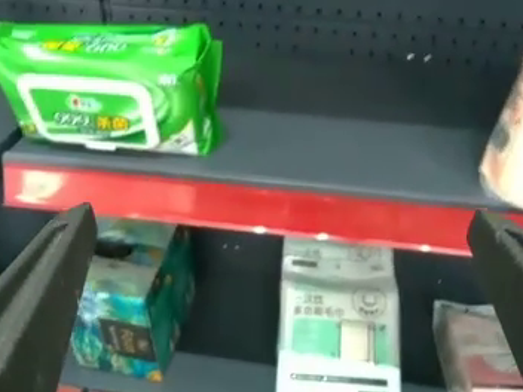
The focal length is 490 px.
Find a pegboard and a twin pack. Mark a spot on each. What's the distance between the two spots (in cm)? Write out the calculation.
Pegboard: pixel (452, 17), depth ≈ 59.9 cm
Twin pack: pixel (336, 366), depth ≈ 69.1 cm
Gap across the image ≈ 47.1 cm
Depth gap = 69.1 - 59.9 = 9.2 cm
Straight-line distance = √(gap across the image² + depth gap²) = √(47.1² + 9.2²) = 48.0 cm
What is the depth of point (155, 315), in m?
0.675
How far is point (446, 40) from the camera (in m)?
0.615
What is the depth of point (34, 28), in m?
0.434
